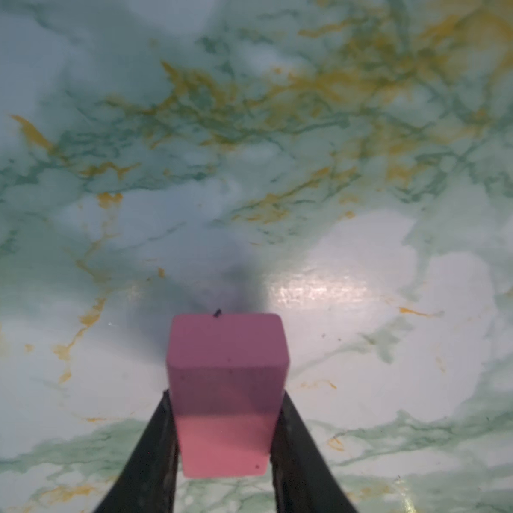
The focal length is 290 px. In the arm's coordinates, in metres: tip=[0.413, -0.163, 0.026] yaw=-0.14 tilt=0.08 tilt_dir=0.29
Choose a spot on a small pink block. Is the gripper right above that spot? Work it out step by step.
Small pink block: at (228, 360)
Where the gripper would land: (221, 403)
Error right in the image ≈ 0.001 m
Error up in the image ≈ 0.035 m
Image right, in the arm's axes = (cos(yaw), sin(yaw)) = (cos(-0.14), sin(-0.14)) = (0.990, -0.140)
Image up, in the arm's axes = (-sin(yaw), cos(yaw)) = (0.140, 0.990)
Move = error right · image right + error up · image up = 0.001 · (0.990, -0.140) + 0.035 · (0.140, 0.990) = (0.006, 0.035) m
Goal = tip + move = (0.413, -0.163) + (0.006, 0.035) = (0.419, -0.128) m
Length of the move = √(0.006² + 0.035²) = 0.036 m
Lined up (within 0.02 m)? 0.036 ≥ 0.02, so no
